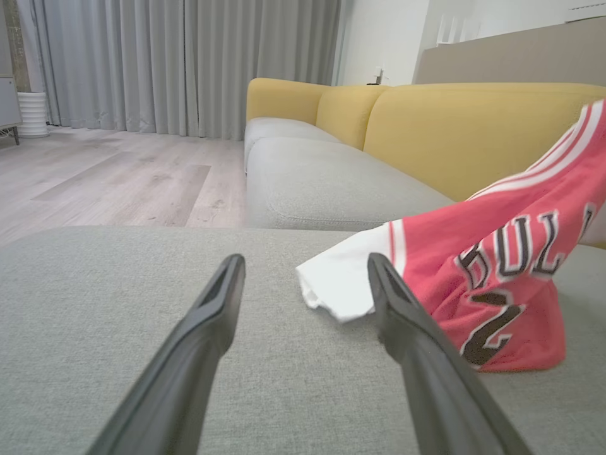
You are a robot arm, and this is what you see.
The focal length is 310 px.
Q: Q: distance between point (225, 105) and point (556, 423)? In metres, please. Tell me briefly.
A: 3.71 meters
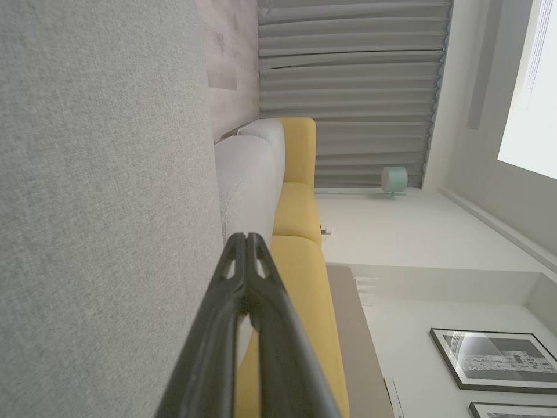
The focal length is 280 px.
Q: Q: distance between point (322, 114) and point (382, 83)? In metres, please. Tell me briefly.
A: 0.71 meters
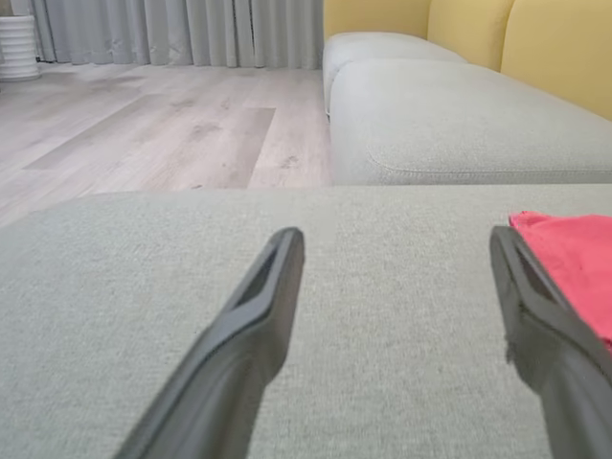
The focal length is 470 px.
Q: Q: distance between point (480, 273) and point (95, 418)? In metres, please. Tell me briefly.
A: 0.23 meters
